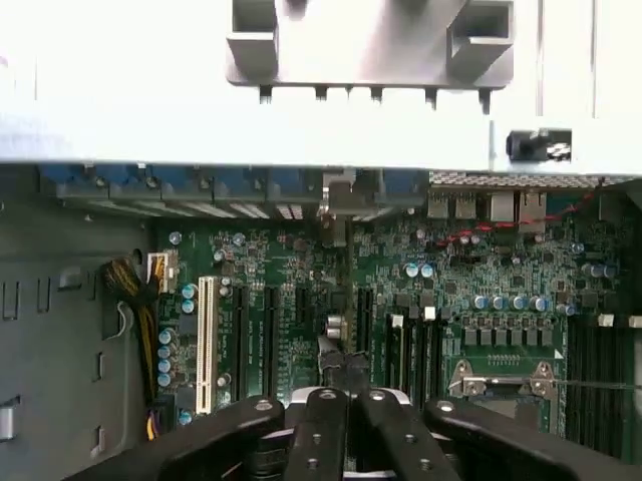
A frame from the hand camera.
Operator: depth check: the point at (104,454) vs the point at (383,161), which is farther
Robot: The point at (104,454)
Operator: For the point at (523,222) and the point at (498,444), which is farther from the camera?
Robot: The point at (523,222)
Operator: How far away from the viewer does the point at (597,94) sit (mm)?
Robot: 292 mm
